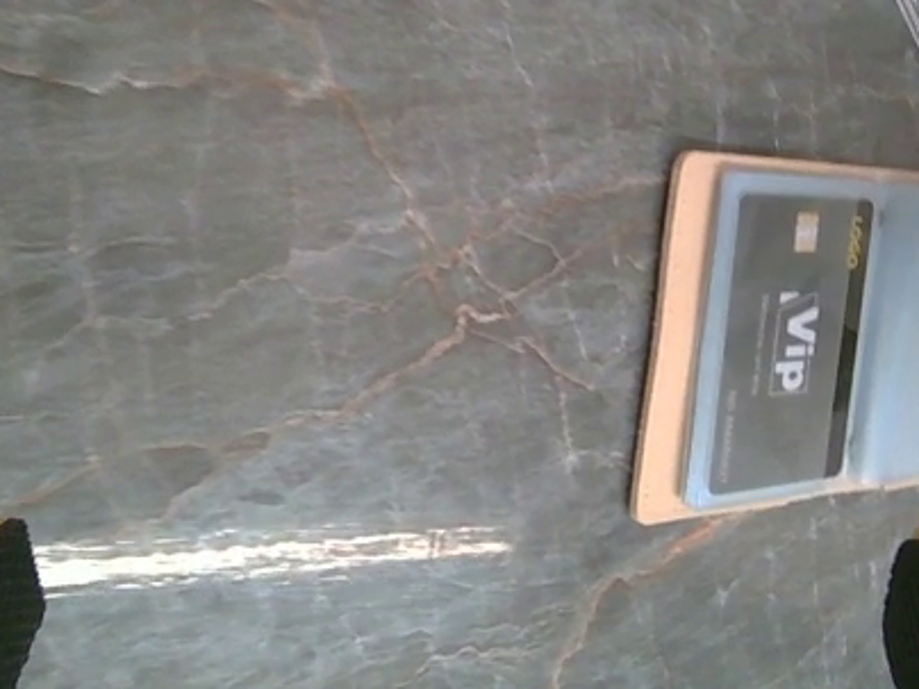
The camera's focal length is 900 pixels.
(1) distance gripper fingertips→the dark grey-black credit card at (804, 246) (cm)? Roughly is fine.
Solution: ~19 cm
